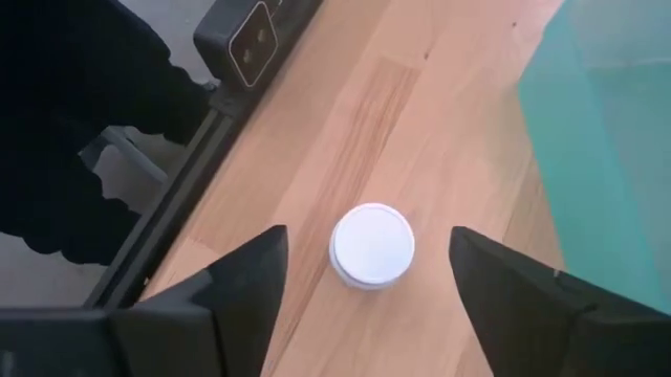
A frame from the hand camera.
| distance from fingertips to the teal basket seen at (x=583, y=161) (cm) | 14.8 |
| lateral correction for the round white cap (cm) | 0.6 to the right |
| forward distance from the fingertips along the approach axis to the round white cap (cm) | 3.9 |
